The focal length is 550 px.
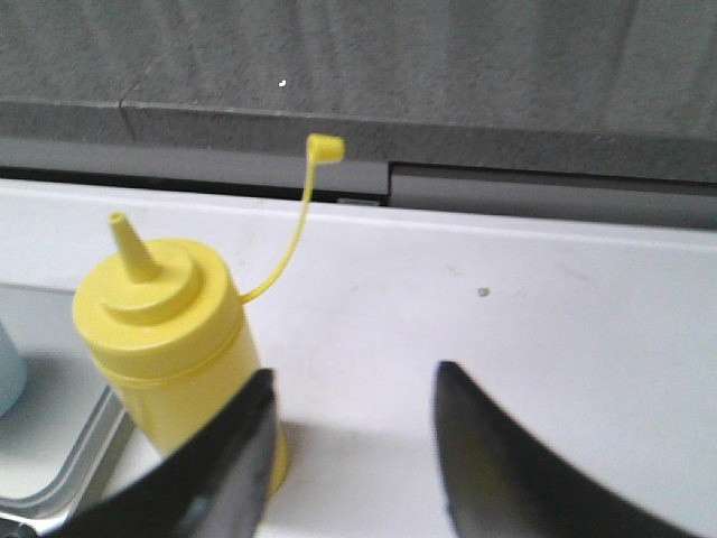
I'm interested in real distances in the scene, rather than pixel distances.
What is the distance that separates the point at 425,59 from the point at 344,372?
292mm

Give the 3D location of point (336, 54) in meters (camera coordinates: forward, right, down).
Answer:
(0.512, -0.017, -0.186)

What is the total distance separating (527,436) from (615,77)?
460 millimetres

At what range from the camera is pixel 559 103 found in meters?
0.437

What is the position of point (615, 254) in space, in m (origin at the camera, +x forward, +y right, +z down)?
(0.448, 0.210, -0.001)

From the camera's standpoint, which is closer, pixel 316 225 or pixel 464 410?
pixel 464 410

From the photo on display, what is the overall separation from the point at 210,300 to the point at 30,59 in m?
0.448

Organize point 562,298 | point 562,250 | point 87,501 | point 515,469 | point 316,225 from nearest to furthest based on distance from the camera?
point 515,469 → point 87,501 → point 562,298 → point 562,250 → point 316,225

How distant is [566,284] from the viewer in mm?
429

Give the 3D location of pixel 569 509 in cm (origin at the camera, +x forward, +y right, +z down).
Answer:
(6.6, 2.6, 3.0)

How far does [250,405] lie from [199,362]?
12.6cm

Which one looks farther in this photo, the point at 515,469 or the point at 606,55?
the point at 606,55

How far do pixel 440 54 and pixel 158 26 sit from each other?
11.44 inches

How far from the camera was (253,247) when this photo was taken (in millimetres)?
471

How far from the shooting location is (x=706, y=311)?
0.406m

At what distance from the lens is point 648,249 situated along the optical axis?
17.77 inches

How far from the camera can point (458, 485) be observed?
0.096 m

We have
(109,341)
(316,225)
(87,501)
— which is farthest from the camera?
(316,225)

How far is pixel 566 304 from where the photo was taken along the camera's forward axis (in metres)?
0.415

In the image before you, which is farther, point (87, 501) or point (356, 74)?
point (356, 74)

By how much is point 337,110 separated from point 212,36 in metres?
0.195

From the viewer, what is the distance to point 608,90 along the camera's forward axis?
0.449 metres

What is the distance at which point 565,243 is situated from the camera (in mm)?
459
